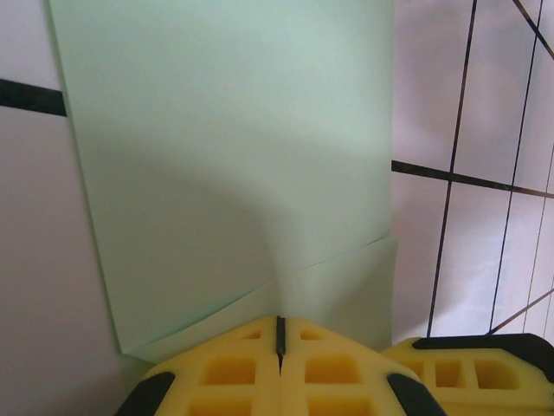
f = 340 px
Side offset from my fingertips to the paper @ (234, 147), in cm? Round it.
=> Measured sideways from the fingers, the position of the paper @ (234, 147) is 1 cm left.
